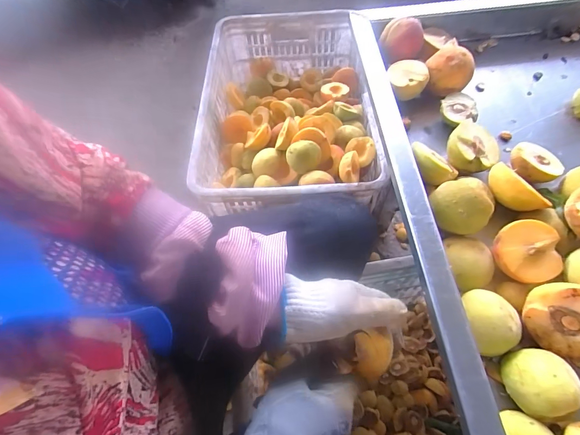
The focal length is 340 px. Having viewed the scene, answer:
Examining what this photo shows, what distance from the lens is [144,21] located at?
135.8cm

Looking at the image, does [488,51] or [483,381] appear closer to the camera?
[483,381]

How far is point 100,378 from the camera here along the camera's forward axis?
0.18 meters

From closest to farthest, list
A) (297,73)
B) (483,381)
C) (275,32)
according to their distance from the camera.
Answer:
(483,381)
(275,32)
(297,73)

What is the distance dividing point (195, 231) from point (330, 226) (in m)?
0.14

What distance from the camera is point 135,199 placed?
27.4 cm

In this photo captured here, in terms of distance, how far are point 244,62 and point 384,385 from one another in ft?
2.79

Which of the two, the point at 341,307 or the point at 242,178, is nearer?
the point at 341,307

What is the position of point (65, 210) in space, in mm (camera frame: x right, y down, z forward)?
(-148, -5, 221)

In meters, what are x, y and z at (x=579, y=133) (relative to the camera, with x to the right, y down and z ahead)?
(0.387, -0.113, 0.449)

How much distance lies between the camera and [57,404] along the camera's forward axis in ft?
0.53

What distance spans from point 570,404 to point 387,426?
365mm

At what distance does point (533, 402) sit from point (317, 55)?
2.862 feet

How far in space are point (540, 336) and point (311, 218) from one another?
0.24 meters

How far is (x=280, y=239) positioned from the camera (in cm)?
30.6

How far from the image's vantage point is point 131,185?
276 mm

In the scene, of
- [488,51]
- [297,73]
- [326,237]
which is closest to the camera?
[326,237]

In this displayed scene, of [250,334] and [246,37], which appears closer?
[250,334]

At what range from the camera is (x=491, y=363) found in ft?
1.05

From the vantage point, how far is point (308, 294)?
292mm

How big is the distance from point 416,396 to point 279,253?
0.47 metres

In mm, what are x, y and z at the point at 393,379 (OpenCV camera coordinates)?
(186, 289, 600)

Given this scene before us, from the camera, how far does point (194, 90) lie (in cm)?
109.9
